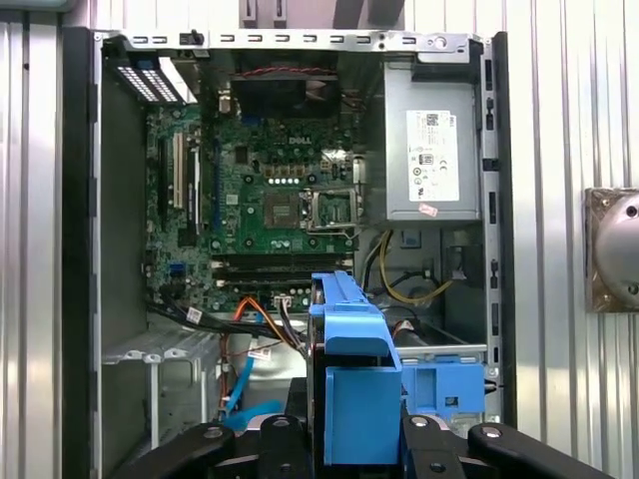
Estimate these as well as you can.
The picture puts the spot at pixel 184,237 at a depth of 46.2 centimetres.
Of the spot at pixel 384,340 and the spot at pixel 376,304, nearest the camera position is the spot at pixel 384,340.
The spot at pixel 330,230 is at a depth of 47.0 centimetres.
From the camera's viewpoint, the closer of the spot at pixel 295,56 and the spot at pixel 592,422 is the spot at pixel 295,56.
The segment joining the spot at pixel 376,304 and the spot at pixel 295,56 has a length of 29.0 centimetres.
The spot at pixel 180,285 has a depth from the camera of 45.9 centimetres.
distance from the spot at pixel 384,340 to the spot at pixel 184,237 is roughly 39.5 centimetres
